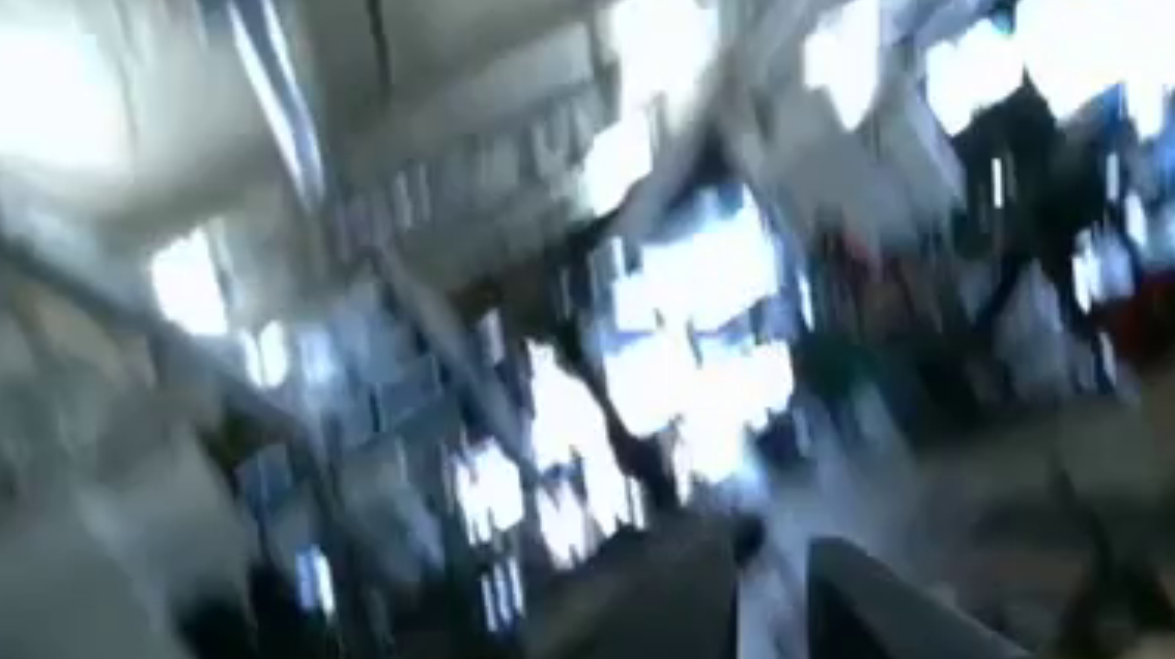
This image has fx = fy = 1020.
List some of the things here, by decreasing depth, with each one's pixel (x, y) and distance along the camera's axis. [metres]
window: [620, 153]; 4.180 m
window: [651, 380]; 4.146 m
window: [965, 76]; 3.943 m
window: [268, 352]; 3.837 m
window: [184, 278]; 3.730 m

